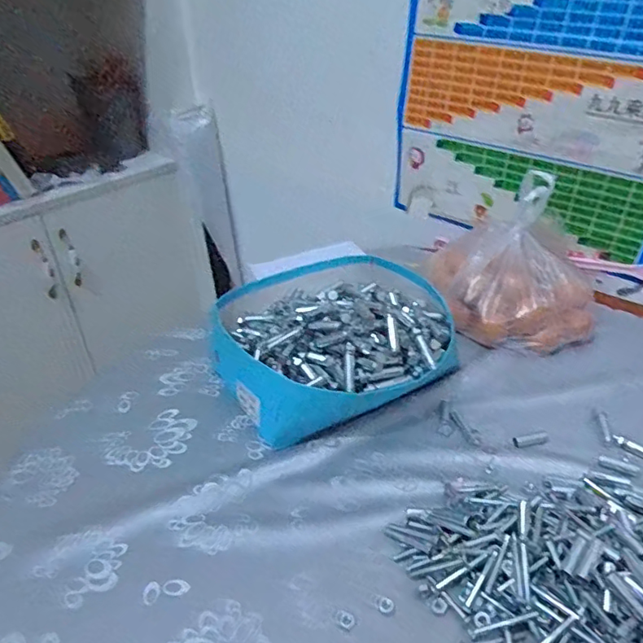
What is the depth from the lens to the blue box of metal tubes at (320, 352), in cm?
69.8
